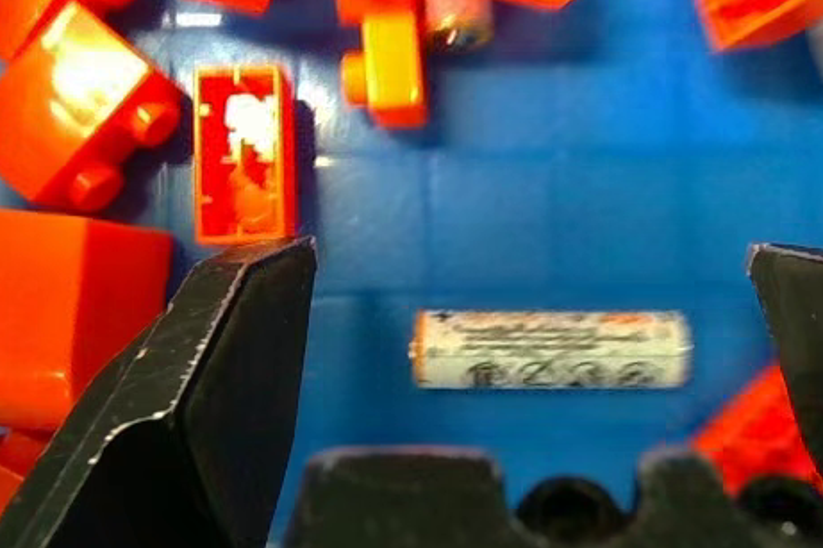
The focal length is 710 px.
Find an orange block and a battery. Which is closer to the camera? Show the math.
Orange block: at (36, 297), depth ≈ 9.4 cm
Battery: at (461, 348), depth ≈ 11.6 cm
Depths: 9.4 < 11.6
Answer: orange block
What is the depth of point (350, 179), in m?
0.127
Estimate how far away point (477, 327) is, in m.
0.118
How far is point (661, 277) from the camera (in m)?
0.129
